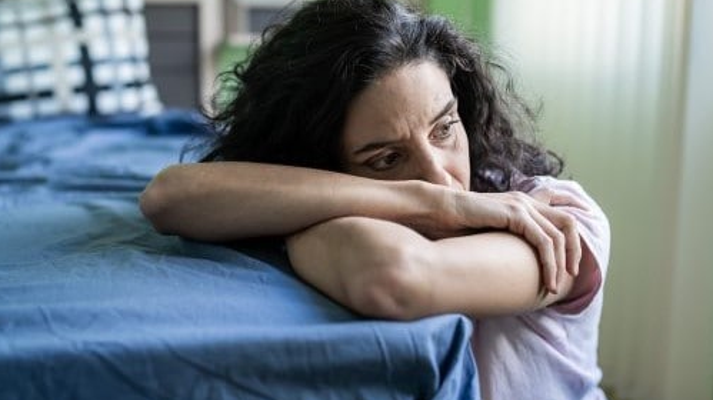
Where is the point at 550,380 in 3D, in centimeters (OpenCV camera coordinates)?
(20, 19, 82)

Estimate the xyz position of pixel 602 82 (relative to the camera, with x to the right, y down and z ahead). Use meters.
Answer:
(0.64, -0.31, 2.07)

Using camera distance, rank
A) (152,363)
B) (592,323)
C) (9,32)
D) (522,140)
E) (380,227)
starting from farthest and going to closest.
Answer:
(9,32) → (522,140) → (592,323) → (380,227) → (152,363)

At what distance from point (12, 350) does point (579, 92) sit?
1.86m

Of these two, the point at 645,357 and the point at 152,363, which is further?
the point at 645,357

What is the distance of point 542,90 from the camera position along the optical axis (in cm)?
237

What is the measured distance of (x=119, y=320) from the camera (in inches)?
26.0

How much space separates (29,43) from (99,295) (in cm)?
195

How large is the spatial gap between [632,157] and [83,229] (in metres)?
1.36

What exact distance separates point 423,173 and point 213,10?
2.23m

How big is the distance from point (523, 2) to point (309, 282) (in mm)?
1971

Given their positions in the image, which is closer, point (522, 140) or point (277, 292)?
point (277, 292)

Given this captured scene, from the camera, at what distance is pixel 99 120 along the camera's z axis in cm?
238

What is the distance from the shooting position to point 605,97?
81.3 inches

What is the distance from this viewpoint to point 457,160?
3.04 feet

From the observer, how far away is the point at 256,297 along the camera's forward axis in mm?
721

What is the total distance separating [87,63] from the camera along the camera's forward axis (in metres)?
2.47

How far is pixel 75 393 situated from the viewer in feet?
1.96

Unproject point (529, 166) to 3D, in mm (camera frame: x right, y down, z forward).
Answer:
(234, -45, 1075)

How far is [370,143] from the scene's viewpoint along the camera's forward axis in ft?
2.93

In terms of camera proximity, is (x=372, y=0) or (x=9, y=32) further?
(x=9, y=32)

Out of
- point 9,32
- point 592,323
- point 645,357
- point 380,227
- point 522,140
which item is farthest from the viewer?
point 9,32

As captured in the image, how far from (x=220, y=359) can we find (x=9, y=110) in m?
2.09
